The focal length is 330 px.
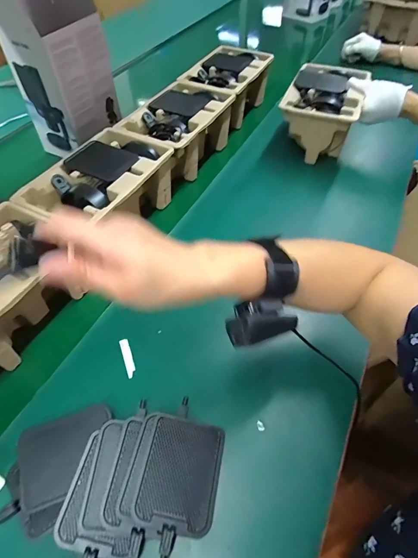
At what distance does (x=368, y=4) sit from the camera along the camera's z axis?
1117 mm

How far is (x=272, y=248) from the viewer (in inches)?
11.32

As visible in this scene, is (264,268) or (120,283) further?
(264,268)

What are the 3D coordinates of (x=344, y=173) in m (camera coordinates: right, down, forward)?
(0.290, -0.225, 0.699)

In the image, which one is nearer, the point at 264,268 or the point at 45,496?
the point at 264,268

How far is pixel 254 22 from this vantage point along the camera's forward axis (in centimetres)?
166.9

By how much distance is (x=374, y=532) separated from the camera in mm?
254

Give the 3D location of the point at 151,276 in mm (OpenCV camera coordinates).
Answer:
(-41, -2, 234)

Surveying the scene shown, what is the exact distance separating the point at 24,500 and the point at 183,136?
0.551 metres

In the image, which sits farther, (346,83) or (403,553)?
(346,83)

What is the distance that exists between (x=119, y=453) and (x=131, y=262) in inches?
8.88

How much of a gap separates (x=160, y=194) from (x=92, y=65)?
296 millimetres

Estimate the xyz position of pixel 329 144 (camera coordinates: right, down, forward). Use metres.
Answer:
(0.237, -0.265, 0.641)

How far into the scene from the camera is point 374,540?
0.818 feet

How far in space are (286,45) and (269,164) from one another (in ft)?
3.642

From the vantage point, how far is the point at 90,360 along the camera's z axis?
0.436 m

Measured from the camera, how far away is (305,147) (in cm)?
65.3

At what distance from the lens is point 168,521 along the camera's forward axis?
12.16 inches

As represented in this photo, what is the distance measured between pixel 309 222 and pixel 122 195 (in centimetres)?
43.1

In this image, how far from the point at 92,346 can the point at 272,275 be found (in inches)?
11.27

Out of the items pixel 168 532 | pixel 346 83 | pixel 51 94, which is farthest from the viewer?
pixel 346 83

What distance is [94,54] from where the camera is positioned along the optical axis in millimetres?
623

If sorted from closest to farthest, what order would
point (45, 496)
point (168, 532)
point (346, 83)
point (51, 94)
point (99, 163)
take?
point (168, 532) → point (45, 496) → point (99, 163) → point (51, 94) → point (346, 83)
